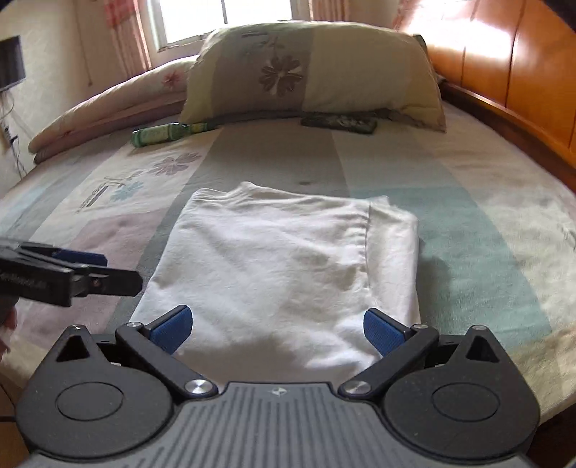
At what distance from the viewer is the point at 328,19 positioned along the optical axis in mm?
1629

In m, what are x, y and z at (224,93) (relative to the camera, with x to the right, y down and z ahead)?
(-0.136, -0.381, 0.578)

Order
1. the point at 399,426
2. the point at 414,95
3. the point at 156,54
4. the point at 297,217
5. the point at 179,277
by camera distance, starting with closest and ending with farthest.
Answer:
the point at 399,426, the point at 179,277, the point at 297,217, the point at 414,95, the point at 156,54

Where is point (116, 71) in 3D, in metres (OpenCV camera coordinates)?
(-1.648, -1.786, 1.908)

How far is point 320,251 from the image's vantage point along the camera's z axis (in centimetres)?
22.4

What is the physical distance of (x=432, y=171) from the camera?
348 mm

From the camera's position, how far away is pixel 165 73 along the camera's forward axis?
0.725 metres

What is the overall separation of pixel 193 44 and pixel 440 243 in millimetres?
2713

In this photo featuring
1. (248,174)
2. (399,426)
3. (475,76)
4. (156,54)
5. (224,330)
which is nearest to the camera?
(399,426)

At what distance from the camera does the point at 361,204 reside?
0.266 meters

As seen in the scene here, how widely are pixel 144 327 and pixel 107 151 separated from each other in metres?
0.826

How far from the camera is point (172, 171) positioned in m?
0.461

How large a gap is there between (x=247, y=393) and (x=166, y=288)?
0.190 m

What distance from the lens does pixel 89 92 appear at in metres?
1.817

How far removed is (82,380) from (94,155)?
90.1 cm

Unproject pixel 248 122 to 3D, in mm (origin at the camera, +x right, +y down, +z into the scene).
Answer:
(-75, -305, 605)

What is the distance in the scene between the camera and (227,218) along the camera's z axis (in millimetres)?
284

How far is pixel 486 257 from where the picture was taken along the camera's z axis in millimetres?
213

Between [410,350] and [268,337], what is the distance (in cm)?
11.5

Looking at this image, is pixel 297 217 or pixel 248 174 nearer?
pixel 297 217

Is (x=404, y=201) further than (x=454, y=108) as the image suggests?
No

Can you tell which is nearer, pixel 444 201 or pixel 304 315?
pixel 304 315

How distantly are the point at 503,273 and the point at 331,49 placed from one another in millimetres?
584
